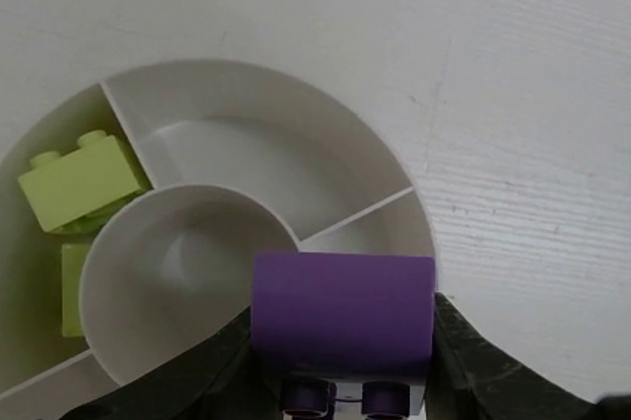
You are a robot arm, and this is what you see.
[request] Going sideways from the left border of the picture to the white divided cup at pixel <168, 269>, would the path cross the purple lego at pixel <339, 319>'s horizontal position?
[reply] No
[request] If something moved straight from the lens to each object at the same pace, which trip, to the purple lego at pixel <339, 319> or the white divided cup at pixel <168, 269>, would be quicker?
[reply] The purple lego
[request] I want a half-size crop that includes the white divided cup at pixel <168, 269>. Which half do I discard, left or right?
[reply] Right
